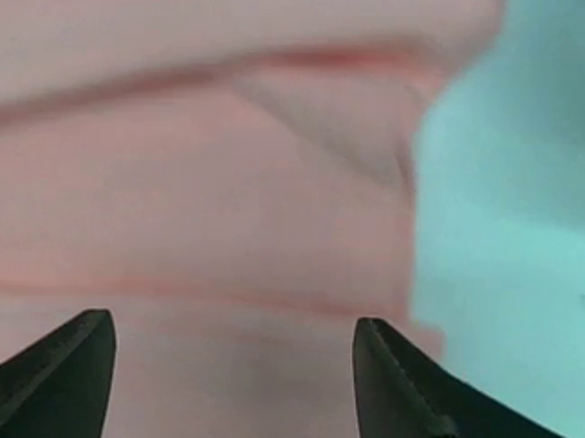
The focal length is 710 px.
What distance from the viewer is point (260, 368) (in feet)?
0.872

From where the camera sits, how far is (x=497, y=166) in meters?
0.264

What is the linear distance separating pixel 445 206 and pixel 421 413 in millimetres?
179

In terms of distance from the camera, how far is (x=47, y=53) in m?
0.248

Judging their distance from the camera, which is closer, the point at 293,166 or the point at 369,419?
the point at 369,419

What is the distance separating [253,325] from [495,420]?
0.179 meters

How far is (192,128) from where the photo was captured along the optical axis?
0.255 metres

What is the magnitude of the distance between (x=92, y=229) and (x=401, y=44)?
0.425 ft

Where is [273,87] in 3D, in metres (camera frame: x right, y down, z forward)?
(-0.007, -0.047, 0.255)

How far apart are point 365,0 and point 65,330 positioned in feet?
0.565

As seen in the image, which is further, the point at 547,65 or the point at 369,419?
the point at 547,65

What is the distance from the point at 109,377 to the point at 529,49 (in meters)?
0.192

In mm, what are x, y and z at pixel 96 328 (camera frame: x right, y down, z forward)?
(-39, 22, 137)

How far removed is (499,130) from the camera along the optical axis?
0.262 m

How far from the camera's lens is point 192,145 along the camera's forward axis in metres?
0.255

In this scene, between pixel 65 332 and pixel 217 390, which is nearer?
pixel 65 332

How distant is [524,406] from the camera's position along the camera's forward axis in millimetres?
274

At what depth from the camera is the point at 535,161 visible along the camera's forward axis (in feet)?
0.868

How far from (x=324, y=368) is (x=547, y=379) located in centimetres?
8.7

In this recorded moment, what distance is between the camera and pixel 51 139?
252 mm

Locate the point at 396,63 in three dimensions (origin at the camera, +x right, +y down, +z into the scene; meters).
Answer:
(0.037, -0.055, 0.257)
